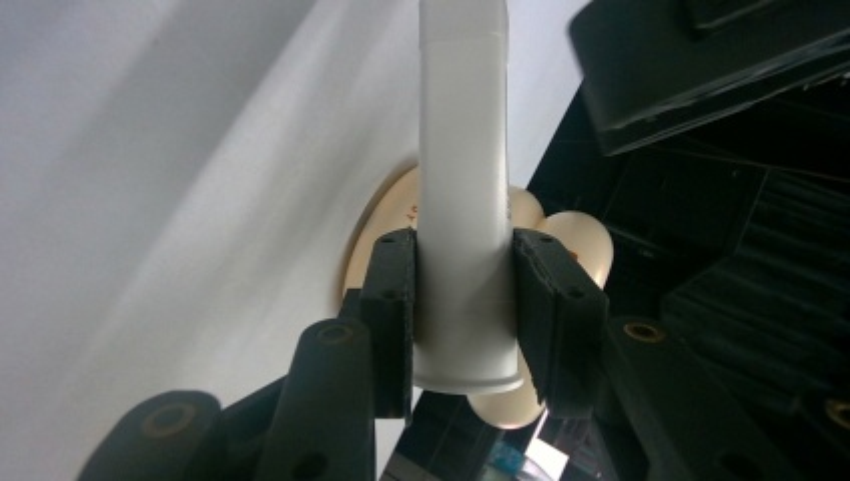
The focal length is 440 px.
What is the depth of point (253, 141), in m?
0.12
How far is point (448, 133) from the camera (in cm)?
8.7
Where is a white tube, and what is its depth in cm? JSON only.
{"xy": [464, 327], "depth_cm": 9.1}
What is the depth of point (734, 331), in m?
1.92
